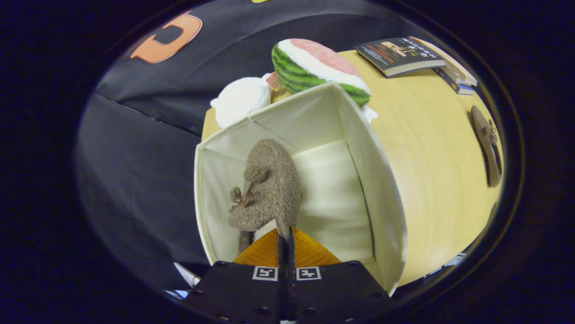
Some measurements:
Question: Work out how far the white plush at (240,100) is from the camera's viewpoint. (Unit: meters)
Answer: 0.284 meters

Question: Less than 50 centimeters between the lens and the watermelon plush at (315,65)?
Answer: yes

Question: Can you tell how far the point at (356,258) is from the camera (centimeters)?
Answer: 18.4 centimeters

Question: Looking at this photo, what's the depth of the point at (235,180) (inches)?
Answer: 8.1 inches

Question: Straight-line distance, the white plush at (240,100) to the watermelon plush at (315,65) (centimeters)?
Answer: 18.4 centimeters

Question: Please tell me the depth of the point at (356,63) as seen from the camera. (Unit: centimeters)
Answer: 29.8 centimeters

